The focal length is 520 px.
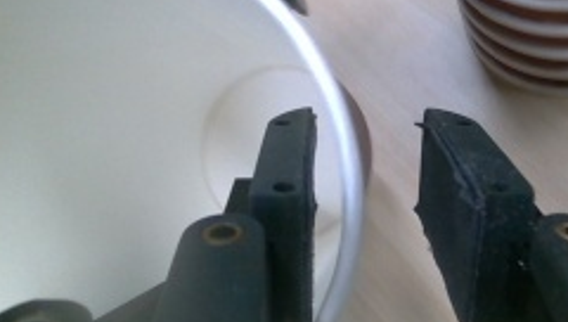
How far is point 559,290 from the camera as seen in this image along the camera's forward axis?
2.39 inches

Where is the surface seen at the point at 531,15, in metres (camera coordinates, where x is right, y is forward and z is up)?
(0.076, 0.149, 0.045)

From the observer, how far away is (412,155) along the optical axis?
0.21 meters

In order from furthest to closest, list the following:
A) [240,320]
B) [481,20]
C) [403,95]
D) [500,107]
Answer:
[403,95]
[500,107]
[481,20]
[240,320]

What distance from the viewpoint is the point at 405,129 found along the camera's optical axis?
21.2 cm

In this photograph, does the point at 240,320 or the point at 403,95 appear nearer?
the point at 240,320

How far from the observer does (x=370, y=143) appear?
216mm

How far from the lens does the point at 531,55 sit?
17.0 centimetres

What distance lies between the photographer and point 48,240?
5.76 inches

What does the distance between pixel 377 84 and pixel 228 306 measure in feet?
0.59

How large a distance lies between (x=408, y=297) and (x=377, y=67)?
9.9cm

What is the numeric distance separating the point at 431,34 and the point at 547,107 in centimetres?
6.0

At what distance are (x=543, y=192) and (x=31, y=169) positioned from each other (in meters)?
0.17

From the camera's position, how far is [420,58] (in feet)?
0.72

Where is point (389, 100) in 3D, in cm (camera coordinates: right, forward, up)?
(4.6, 21.9, 2.6)

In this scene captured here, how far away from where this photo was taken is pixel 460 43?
0.21 m

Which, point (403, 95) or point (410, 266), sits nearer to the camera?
point (410, 266)

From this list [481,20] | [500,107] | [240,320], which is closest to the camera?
[240,320]

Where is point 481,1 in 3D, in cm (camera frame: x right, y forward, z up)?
(6.6, 16.2, 5.3)

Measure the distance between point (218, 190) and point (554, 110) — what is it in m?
0.13

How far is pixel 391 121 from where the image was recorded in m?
0.22
